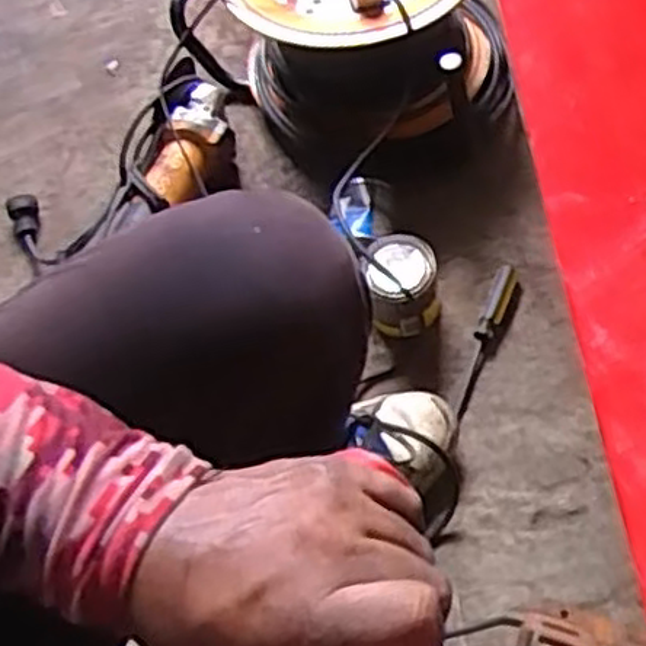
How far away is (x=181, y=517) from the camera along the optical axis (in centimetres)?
36.6

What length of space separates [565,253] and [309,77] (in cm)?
73.1

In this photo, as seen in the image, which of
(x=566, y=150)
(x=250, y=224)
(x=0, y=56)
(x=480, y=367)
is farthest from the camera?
(x=0, y=56)

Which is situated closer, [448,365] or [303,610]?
[303,610]

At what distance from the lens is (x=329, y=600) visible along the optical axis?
0.319m

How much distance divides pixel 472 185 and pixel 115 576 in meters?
0.721

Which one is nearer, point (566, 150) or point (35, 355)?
point (566, 150)

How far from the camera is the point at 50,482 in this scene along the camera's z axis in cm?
36.6

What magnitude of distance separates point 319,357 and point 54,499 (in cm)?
11.9

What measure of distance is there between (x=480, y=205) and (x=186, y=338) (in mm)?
631

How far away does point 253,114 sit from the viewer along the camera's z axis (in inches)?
44.30

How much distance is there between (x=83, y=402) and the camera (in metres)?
0.405

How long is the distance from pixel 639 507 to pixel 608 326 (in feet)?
0.213

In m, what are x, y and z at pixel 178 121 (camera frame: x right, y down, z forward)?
(-0.156, -0.226, 1.036)

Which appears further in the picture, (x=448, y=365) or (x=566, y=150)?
(x=448, y=365)

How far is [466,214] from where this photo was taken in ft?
3.221

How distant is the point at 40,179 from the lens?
113.6 centimetres

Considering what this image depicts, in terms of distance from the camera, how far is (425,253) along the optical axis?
0.886 metres

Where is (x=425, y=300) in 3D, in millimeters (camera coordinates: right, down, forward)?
(100, -24, 886)

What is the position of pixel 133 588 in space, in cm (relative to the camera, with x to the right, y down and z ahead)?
(-6.4, 9.0, 35.8)

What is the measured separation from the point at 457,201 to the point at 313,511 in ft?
2.272

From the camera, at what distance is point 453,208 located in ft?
3.239

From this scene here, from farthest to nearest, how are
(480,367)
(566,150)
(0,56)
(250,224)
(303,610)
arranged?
(0,56) > (480,367) > (250,224) > (566,150) > (303,610)
